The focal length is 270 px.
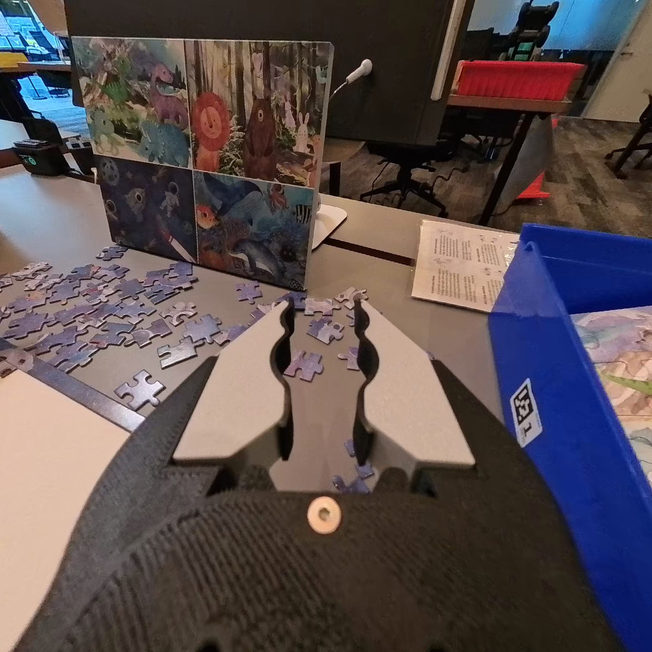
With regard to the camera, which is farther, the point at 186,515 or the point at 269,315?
the point at 269,315

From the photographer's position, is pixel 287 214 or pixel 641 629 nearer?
pixel 641 629

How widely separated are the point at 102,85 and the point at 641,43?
7293mm

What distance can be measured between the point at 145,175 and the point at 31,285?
0.615ft

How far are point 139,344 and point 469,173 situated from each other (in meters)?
3.52

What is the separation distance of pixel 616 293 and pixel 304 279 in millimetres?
298

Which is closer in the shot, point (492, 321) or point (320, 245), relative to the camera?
point (492, 321)

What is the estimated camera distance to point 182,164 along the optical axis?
1.027 feet

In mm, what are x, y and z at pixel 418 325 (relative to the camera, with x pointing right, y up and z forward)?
(99, 1, 292)

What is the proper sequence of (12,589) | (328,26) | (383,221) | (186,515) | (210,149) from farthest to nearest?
(383,221) → (210,149) → (328,26) → (12,589) → (186,515)

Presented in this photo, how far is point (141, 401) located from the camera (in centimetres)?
22.3

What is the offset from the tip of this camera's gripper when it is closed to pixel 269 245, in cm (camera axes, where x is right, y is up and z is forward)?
(-6.5, 7.9, 16.3)

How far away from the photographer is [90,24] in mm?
319

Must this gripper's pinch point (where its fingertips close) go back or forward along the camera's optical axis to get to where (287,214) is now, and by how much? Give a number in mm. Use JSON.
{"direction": "forward", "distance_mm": 142}

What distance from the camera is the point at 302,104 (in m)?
0.25

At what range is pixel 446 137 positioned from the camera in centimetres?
182.1

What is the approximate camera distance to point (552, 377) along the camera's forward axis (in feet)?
0.52

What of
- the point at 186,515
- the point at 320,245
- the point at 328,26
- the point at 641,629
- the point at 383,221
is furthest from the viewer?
the point at 383,221

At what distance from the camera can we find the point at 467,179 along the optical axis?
2.73 meters

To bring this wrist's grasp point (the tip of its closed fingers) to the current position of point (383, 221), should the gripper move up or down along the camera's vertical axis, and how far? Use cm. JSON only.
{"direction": "up", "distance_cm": 16.4}

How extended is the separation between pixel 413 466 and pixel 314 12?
1.201 ft

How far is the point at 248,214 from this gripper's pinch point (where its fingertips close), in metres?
0.21

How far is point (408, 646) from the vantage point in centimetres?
3.7

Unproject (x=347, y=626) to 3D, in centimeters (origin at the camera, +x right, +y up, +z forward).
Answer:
(0.3, -4.2, 3.8)

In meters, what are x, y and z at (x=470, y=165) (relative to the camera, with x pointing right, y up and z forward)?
(1.615, 1.793, 3.057)

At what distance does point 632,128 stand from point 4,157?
7241 mm

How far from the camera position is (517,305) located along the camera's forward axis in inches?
8.80
